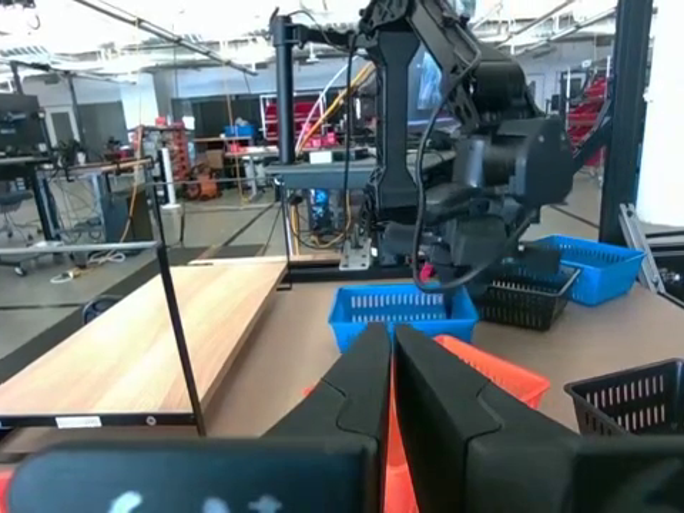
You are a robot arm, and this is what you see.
> You're looking through the wrist camera. How would you move to aim straight at the black basket located at (663, 398), in cm?
Right 24.0 centimetres, then down 17.2 centimetres.
> Forward distance along the tool axis, fingertips to the black basket located at (663, 398), in cm?
About 21.0 centimetres.
